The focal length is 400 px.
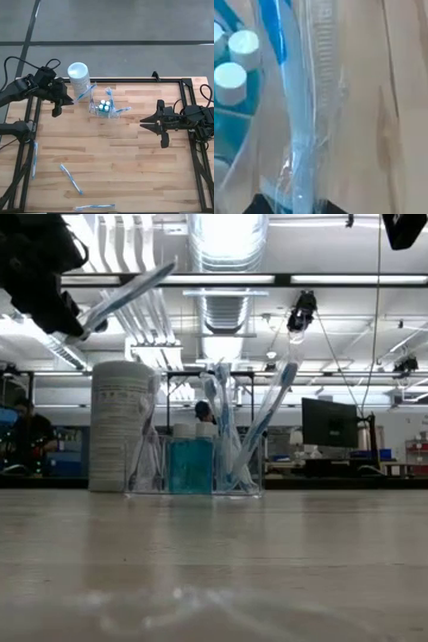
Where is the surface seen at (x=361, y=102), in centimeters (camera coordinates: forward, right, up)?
(38.2, 3.6, 0.3)

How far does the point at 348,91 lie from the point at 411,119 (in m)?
0.063

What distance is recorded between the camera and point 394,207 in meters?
0.331

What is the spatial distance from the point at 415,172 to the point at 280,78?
27.8 cm

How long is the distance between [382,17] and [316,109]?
36.5cm

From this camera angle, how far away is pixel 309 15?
0.097 metres

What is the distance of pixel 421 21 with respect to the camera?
44.9 centimetres

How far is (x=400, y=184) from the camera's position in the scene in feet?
1.128

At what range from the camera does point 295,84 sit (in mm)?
96

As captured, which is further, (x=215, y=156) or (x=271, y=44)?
(x=215, y=156)

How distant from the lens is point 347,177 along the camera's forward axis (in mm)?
339

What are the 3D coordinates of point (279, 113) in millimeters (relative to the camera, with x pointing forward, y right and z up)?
(98, -11, -2)

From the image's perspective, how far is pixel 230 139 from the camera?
0.299 m

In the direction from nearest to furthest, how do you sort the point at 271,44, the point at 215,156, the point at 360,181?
the point at 271,44 → the point at 215,156 → the point at 360,181

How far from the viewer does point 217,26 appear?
0.917ft

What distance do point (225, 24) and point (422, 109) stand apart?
0.201 m

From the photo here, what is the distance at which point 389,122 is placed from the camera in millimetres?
375

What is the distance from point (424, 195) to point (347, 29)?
0.186m

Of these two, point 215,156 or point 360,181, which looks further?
point 360,181

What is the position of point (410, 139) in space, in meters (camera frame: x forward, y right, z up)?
(0.369, 0.078, -0.030)

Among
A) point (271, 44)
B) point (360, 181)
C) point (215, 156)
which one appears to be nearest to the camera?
point (271, 44)

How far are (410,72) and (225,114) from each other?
20.9cm
